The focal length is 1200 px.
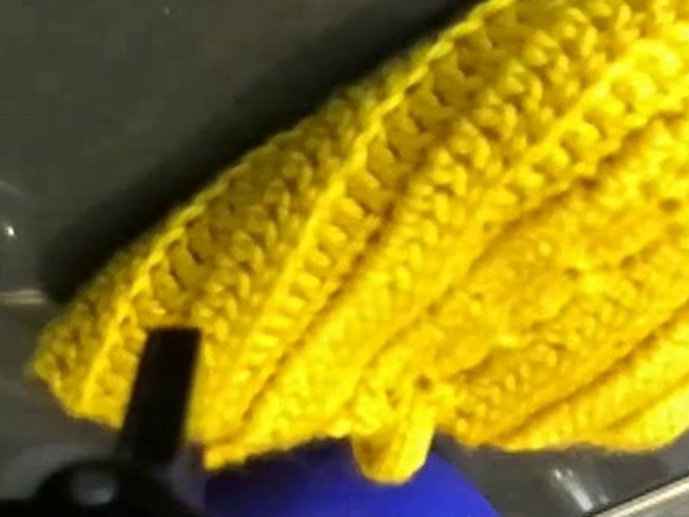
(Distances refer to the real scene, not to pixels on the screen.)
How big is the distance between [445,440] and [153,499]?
0.300m

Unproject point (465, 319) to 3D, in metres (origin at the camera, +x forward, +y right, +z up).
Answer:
(0.275, 0.027, -0.014)

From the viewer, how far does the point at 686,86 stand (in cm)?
22.2

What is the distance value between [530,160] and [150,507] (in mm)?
133

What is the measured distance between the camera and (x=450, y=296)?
0.883 ft

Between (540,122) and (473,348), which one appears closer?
(540,122)

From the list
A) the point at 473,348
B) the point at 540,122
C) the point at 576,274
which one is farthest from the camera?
the point at 473,348

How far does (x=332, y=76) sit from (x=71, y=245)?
0.252 ft

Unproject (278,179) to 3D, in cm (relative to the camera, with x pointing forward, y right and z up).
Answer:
(25.2, -1.4, 1.7)

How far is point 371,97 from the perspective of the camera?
242 mm

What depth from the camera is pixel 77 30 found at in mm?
236

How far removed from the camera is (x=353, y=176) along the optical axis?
24.2 cm

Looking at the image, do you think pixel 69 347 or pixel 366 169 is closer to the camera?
pixel 366 169

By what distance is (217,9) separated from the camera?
23.8 centimetres

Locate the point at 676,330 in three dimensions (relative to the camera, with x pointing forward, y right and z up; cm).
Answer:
(28.5, 7.8, -1.7)

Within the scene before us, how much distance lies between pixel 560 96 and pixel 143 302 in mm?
103

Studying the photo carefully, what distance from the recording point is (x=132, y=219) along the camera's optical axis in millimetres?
282

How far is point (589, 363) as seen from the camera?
0.291 metres

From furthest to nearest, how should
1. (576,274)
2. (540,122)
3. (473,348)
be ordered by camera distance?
(473,348)
(576,274)
(540,122)

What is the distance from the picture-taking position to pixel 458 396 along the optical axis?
310mm

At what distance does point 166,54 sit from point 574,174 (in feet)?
0.280

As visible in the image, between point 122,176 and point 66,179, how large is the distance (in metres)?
0.012
